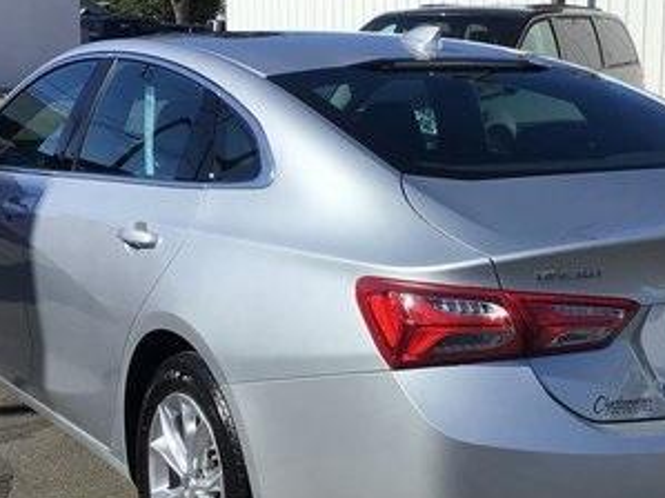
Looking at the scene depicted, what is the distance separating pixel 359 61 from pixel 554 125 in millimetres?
632

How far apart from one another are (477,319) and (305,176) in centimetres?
74

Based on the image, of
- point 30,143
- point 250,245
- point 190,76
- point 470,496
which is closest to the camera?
point 470,496

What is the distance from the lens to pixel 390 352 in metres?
2.93

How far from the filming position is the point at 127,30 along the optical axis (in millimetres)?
38339

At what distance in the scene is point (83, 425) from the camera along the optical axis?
170 inches

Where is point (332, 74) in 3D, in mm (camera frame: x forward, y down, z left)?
(3971, -504, -1)

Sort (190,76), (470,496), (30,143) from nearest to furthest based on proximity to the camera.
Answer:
(470,496), (190,76), (30,143)

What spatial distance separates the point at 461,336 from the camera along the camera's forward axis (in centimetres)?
289

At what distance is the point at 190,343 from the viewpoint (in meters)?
3.55

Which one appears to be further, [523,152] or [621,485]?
[523,152]

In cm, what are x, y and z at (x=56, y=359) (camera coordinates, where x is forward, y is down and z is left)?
(443, 35, 87)

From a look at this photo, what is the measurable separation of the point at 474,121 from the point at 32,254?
5.22ft

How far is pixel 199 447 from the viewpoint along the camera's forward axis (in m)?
3.61

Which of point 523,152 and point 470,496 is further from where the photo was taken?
point 523,152

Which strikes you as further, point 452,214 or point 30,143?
point 30,143

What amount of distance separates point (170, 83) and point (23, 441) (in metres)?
1.78

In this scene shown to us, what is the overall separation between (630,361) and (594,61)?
843cm

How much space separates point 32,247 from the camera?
4561 mm

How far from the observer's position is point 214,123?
391cm

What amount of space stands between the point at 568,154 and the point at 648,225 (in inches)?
25.5

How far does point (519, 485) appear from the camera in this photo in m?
2.85

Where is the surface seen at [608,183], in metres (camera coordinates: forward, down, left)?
(3.37, -0.16, -0.69)
